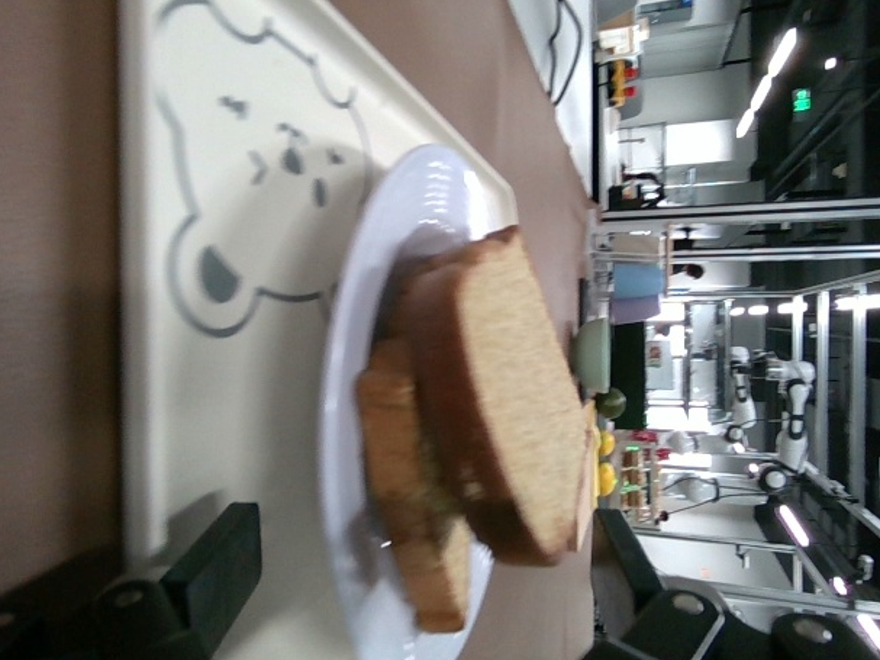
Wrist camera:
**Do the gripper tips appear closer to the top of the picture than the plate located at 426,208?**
No.

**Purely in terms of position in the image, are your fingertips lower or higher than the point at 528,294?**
In the image, the fingertips appear lower than the point at 528,294.

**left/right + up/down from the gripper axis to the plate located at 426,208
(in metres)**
Move the gripper 0.004 metres left and 0.103 metres up.

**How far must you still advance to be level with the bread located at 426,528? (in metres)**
That'd be 0.023 metres.

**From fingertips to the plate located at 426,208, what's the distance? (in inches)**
Close to 5.0 inches.

